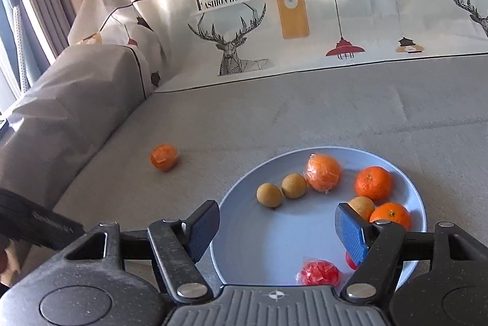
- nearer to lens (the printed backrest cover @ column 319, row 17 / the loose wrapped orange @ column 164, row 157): The loose wrapped orange
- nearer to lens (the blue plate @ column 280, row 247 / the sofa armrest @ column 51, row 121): The blue plate
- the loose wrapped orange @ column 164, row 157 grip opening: 4.2 centimeters
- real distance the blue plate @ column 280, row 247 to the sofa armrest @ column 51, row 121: 38.3 centimeters
